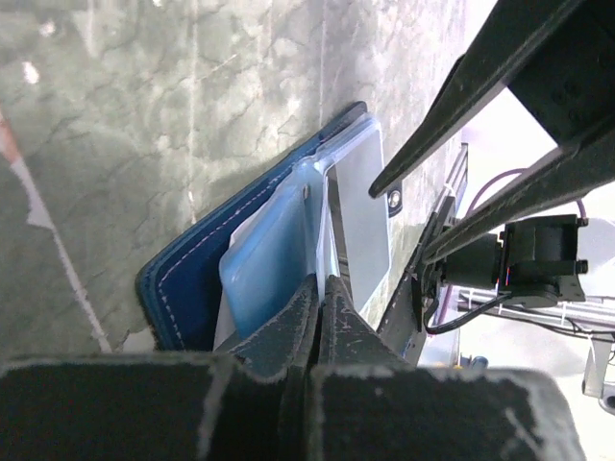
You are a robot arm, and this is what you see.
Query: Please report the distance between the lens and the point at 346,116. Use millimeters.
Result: 200
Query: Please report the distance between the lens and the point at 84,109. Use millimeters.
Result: 87
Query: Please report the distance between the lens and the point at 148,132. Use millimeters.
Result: 101
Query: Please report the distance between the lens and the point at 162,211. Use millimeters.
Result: 107
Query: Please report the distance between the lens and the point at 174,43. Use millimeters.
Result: 105
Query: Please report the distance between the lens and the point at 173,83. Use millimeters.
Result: 106
